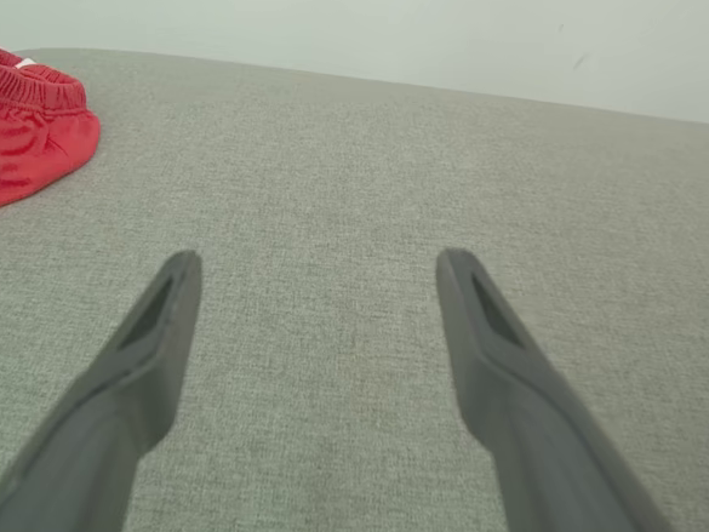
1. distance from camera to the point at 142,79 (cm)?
It's about 41.9 cm away.
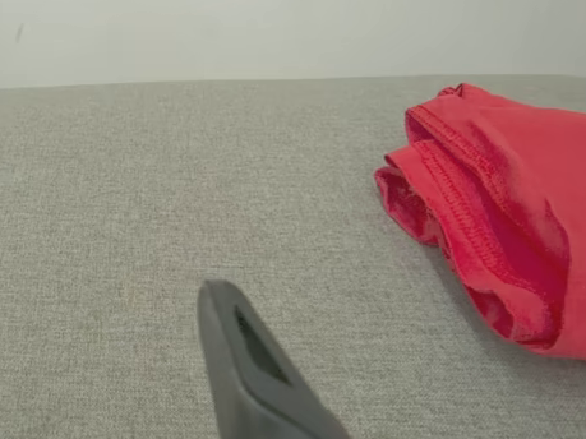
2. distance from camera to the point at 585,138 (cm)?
It's about 32.4 cm away.
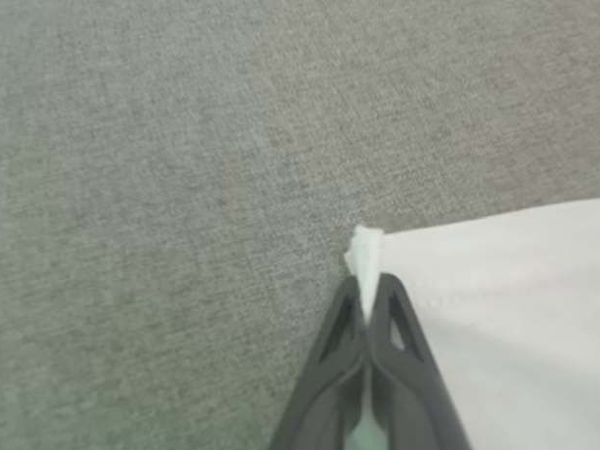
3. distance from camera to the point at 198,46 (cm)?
It's about 11.3 cm away.
